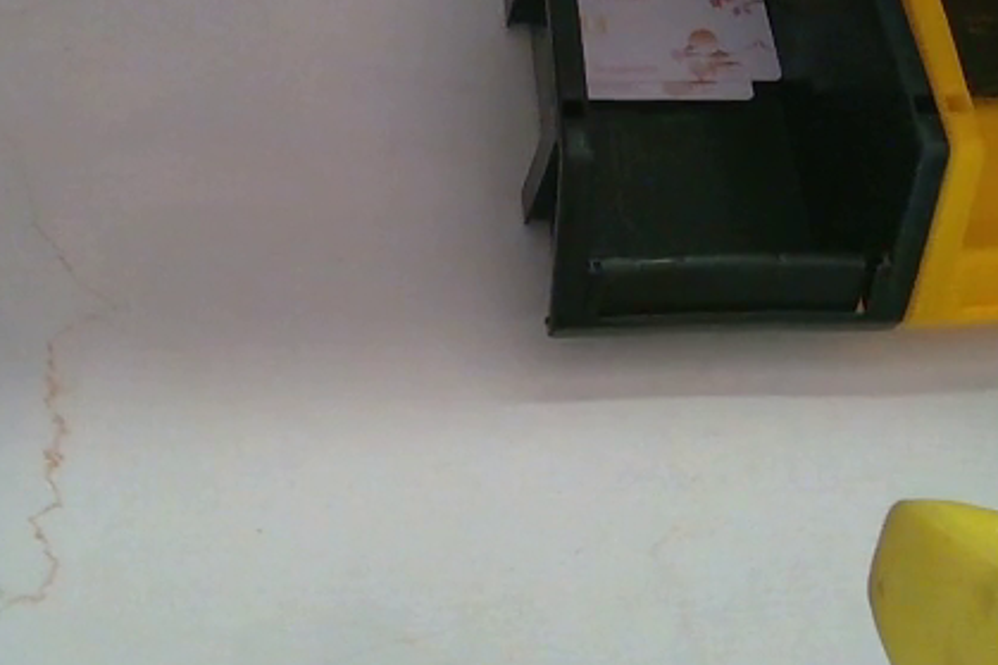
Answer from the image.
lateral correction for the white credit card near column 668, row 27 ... Right.
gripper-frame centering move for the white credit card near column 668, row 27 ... Right: 112 millimetres and down: 29 millimetres.
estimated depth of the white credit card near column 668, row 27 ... 385 millimetres.
